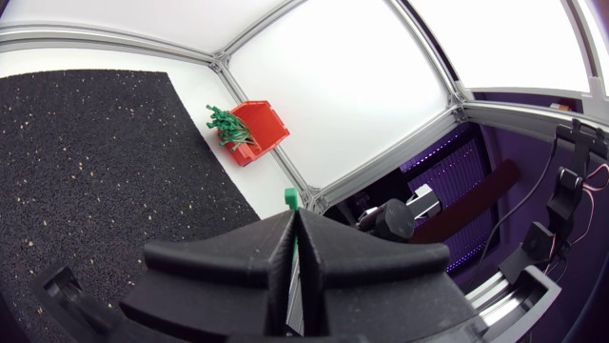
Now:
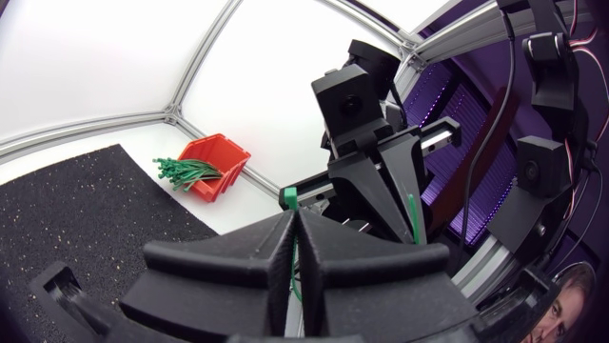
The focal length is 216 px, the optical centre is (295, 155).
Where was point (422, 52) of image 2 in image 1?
[467, 109]
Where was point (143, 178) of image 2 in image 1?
[185, 120]
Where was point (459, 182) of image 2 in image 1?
[436, 224]
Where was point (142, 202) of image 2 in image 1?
[182, 146]
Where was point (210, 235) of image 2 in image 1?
[241, 201]
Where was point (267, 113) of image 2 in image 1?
[315, 100]
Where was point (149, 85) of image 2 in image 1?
[213, 25]
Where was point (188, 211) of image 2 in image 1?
[224, 170]
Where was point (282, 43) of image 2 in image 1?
[354, 43]
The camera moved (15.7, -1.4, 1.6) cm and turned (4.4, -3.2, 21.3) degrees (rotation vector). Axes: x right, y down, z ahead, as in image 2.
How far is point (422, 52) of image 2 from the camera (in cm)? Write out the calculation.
In image 1: (467, 109)
Lens distortion: too large to triangulate
Estimated depth ≈ 58.1 cm
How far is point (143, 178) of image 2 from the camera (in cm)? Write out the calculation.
In image 1: (185, 120)
Lens distortion: too large to triangulate
Estimated depth ≈ 45.8 cm
